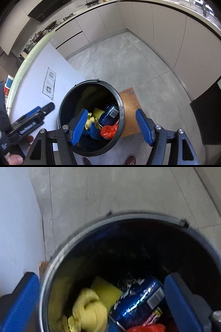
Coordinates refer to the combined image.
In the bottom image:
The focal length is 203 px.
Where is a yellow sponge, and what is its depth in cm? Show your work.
Position in the image: (105, 290)
Endpoints: (90, 285), (115, 302)
Size in pixels = √((115 − 90)² + (302 − 285)²) = 30 px
Actual size ≈ 5.8 cm
Distance from the camera = focal length × actual size / size in pixels = 203 × 5.8 / 30 = 39.2 cm
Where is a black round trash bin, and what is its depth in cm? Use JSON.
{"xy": [219, 264], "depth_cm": 23.0}
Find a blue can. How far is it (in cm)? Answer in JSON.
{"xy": [138, 300], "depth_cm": 34.2}
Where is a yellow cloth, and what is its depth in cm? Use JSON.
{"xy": [87, 311], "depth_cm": 31.7}
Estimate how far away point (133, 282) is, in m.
0.383
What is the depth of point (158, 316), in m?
0.359
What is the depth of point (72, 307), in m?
0.334
